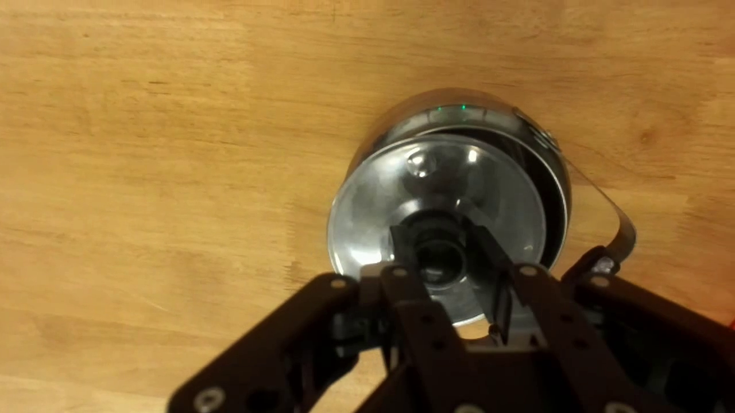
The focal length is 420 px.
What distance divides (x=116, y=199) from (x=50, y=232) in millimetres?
65

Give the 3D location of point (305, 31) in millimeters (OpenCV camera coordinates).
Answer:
(-35, -98, 233)

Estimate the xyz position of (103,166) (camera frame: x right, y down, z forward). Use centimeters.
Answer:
(-17.7, -2.8, 28.1)

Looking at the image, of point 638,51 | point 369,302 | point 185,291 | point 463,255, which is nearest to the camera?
point 369,302

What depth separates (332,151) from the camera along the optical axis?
25.8 centimetres

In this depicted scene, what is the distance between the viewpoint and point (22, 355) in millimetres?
364

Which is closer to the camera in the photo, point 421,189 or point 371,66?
point 421,189

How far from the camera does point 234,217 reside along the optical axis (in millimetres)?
285

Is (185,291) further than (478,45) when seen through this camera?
Yes

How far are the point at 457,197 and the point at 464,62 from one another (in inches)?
3.70

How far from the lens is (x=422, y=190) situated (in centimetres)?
17.4

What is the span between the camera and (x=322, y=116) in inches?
9.84

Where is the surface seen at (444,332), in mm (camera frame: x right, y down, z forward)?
(17, 27, 92)

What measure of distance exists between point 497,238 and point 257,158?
158mm

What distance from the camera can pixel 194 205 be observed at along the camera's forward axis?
28.5 cm

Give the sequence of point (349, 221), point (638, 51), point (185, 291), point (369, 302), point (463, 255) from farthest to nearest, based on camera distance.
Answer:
point (185, 291) > point (638, 51) > point (349, 221) > point (463, 255) > point (369, 302)

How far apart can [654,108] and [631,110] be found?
0.45 inches

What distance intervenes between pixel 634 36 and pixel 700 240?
0.13 metres

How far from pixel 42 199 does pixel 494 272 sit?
0.32 metres

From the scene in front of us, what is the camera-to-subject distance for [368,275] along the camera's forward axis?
5.26 inches

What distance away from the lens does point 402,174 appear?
17.2 centimetres

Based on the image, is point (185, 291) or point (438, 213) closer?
point (438, 213)

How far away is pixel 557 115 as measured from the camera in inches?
9.20
